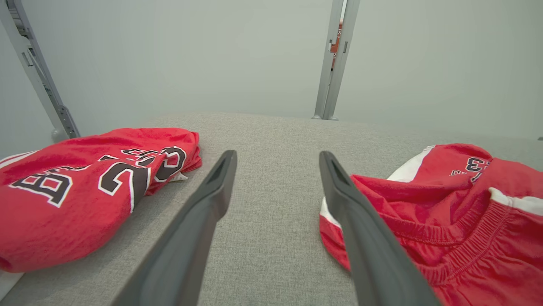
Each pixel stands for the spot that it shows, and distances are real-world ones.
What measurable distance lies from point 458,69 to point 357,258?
0.905 meters

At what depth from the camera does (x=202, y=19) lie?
61.9 cm

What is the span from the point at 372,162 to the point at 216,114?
12.54 inches

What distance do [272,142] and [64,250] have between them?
269 millimetres

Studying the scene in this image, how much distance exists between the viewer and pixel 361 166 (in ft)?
0.991

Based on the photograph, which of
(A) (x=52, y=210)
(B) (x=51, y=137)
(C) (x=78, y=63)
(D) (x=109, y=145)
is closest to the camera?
(A) (x=52, y=210)

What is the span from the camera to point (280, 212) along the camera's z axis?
229mm

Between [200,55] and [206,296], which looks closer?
[206,296]

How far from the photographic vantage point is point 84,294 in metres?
0.158

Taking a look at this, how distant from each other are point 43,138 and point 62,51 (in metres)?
0.324

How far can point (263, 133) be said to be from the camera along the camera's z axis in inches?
14.70

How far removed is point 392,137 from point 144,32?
0.759 meters

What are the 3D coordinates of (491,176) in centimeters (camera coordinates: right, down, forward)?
(24.3, 3.3, 21.7)

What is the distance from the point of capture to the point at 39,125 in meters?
0.540

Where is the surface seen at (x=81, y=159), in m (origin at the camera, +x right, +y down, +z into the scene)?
(-0.232, 0.016, 0.246)

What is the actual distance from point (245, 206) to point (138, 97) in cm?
73.5

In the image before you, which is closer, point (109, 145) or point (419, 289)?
point (419, 289)

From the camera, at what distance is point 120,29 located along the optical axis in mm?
632

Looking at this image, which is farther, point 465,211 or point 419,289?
point 465,211

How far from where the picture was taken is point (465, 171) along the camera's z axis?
24.5 centimetres

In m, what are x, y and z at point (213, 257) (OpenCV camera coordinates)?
(-0.052, 0.102, 0.188)

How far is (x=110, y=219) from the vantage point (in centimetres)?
17.5

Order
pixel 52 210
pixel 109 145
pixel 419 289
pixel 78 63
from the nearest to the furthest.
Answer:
pixel 419 289 < pixel 52 210 < pixel 109 145 < pixel 78 63
